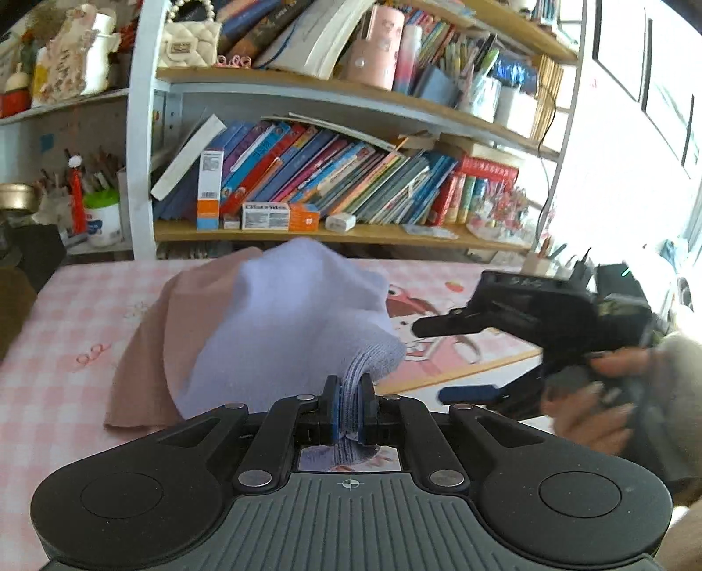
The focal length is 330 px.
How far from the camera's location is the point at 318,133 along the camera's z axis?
563mm

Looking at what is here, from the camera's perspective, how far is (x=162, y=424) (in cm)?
23.2

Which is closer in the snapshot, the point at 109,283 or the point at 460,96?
the point at 109,283

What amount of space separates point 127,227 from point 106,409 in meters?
0.422

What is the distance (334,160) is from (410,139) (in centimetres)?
22.6

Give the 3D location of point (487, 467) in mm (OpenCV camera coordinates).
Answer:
(31, 38, 63)

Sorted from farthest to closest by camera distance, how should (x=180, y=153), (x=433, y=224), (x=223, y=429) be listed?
(x=433, y=224), (x=180, y=153), (x=223, y=429)

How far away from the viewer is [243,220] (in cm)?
54.8

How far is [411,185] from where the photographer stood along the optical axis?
680 mm

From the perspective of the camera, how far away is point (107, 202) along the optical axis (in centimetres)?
46.8

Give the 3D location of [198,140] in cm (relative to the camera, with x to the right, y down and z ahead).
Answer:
(-24.5, -25.9, 43.6)

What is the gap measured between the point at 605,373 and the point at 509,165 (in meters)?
0.756

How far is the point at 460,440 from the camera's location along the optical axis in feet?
0.263

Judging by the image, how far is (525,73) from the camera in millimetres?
514

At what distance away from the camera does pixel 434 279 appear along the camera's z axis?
601 millimetres

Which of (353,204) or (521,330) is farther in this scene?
(353,204)

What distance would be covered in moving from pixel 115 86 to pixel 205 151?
9.28 inches

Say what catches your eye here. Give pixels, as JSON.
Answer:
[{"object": "lavender knit garment", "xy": [285, 334]}, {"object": "bookshelf", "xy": [307, 233]}, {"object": "dusty-pink garment", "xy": [176, 334]}]
